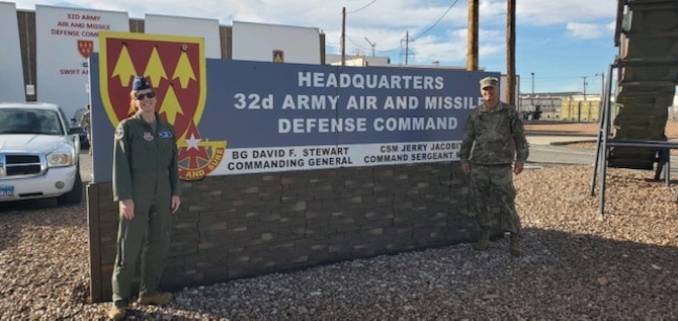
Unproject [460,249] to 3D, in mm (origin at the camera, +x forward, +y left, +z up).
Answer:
(5562, -1314, -959)

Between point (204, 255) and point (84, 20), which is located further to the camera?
point (84, 20)

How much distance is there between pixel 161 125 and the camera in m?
3.70

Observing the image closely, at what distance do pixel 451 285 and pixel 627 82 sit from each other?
5.60m

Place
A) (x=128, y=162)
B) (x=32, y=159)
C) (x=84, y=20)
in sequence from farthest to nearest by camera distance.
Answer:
(x=84, y=20) → (x=32, y=159) → (x=128, y=162)

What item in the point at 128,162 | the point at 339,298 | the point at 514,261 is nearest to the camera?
the point at 128,162

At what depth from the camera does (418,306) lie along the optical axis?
403 centimetres

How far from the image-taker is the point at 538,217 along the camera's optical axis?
715 cm

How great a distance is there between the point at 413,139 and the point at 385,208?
77 cm

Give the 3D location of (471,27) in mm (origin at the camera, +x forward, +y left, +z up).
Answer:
(13820, -3535, 3548)

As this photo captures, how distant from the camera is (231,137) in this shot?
4383 mm

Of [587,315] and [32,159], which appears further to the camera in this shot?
[32,159]

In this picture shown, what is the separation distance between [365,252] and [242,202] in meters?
1.42

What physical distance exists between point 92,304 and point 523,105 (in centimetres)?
6650

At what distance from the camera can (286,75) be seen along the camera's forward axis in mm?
4578

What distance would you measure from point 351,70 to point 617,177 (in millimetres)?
8486

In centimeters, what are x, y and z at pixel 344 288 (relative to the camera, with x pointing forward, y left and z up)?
(440, -5, -109)

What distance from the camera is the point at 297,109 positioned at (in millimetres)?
4664

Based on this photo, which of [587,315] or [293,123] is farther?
[293,123]

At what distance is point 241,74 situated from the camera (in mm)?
4375

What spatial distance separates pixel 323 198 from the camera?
4891 millimetres

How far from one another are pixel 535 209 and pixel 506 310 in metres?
4.10

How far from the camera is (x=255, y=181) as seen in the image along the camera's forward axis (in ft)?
14.9
